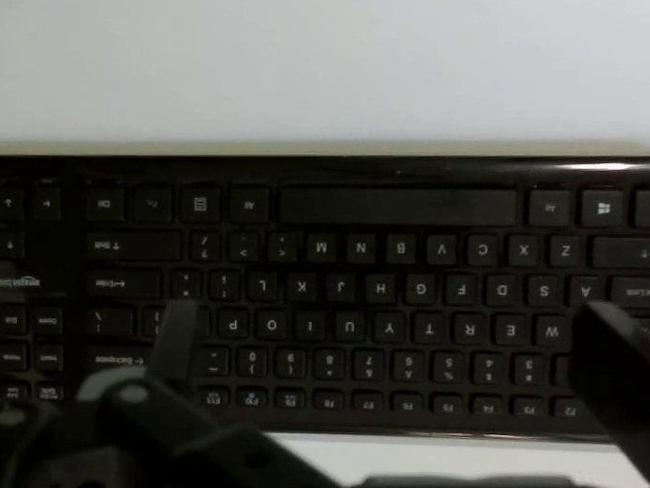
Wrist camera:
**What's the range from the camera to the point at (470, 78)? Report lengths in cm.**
34.5 centimeters

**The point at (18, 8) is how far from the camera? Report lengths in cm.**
33.7 centimeters

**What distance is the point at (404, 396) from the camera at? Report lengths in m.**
0.341 meters

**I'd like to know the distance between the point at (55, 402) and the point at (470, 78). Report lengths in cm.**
26.2 centimeters

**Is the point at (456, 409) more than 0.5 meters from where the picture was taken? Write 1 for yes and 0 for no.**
0

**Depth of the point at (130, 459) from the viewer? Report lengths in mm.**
106 millimeters

